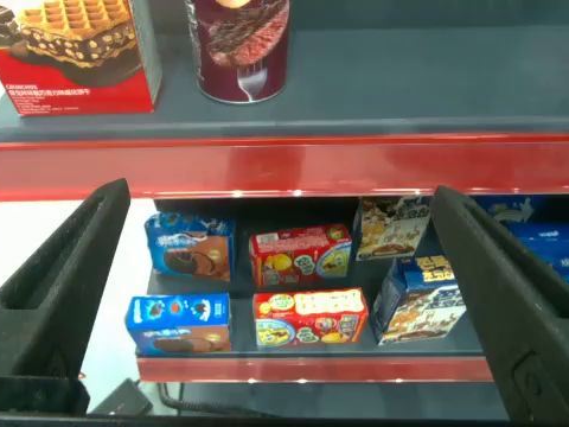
Looking at this photo, what's the depth of pixel (433, 288)? approx. 18.2 in
Along the camera's viewing axis, how much farther is pixel (411, 368) than pixel (494, 44)? approx. 9.3 in
What is the depth value of pixel (558, 33)? approx. 13.8 in
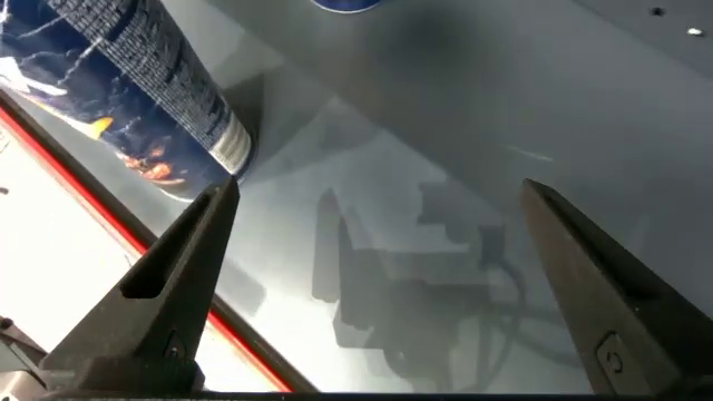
Looking at this photo, what's the depth of pixel (627, 26)? approx. 9.8 in
What is the depth value of pixel (518, 338)? approx. 7.9 in
